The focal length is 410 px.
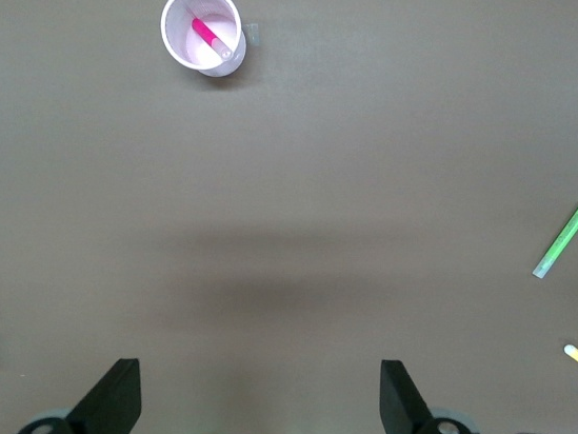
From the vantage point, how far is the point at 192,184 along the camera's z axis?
59.1cm

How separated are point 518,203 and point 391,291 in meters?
0.225

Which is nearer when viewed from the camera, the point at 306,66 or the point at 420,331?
the point at 306,66

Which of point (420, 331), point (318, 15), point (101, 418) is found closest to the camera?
point (101, 418)

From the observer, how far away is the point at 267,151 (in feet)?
1.901

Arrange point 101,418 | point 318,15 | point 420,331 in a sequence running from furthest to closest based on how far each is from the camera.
1. point 420,331
2. point 318,15
3. point 101,418

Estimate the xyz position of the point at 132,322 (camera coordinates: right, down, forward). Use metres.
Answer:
(-0.247, 0.167, 0.640)

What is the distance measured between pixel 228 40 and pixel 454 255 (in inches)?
17.60

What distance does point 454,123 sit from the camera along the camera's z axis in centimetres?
56.8

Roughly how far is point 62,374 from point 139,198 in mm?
329

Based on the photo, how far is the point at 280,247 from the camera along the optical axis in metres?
0.610

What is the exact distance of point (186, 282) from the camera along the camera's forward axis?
625 mm

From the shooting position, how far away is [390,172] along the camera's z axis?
0.584 m

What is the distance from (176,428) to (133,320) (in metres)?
0.205

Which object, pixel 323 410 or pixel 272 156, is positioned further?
pixel 323 410

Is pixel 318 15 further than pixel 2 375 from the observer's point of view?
No

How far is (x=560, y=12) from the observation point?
0.535 m

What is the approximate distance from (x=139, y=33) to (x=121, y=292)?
378mm

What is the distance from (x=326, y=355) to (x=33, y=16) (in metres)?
0.645

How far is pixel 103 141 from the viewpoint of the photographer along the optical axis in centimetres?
57.8

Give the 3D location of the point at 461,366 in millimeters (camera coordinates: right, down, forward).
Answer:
(277, 239, 652)

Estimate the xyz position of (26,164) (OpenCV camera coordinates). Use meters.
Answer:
(-0.381, -0.076, 0.586)

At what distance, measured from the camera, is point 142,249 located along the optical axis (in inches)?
24.13
